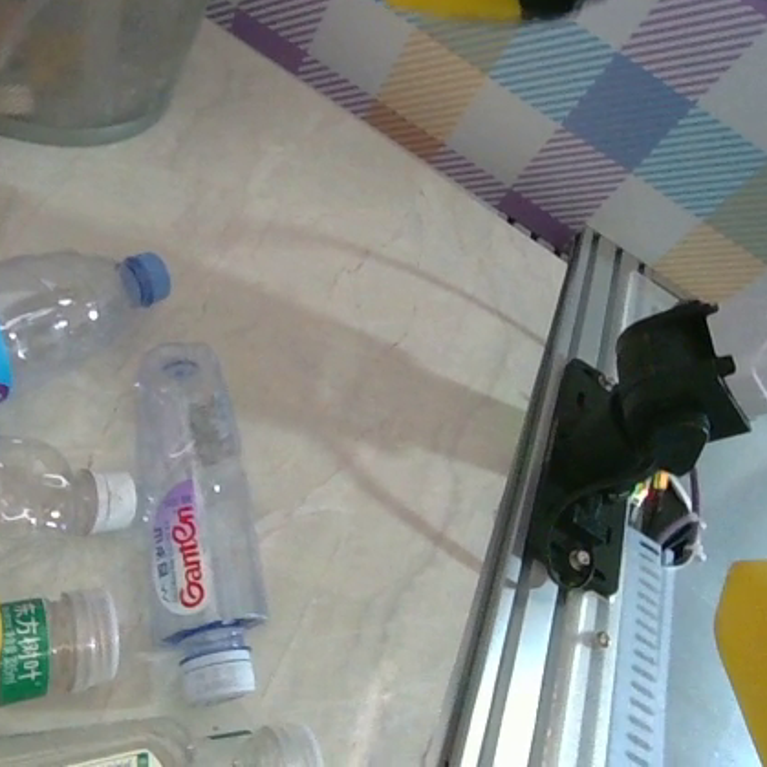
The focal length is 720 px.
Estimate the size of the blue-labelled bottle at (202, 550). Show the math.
Real size ≈ 18.5 cm
Edges: (185, 345), (216, 702)
Size in the image = √((216 − 185)² + (702 − 345)²) = 358 px
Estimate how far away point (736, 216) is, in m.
0.713
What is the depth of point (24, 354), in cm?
35.9
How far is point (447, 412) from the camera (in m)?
0.526
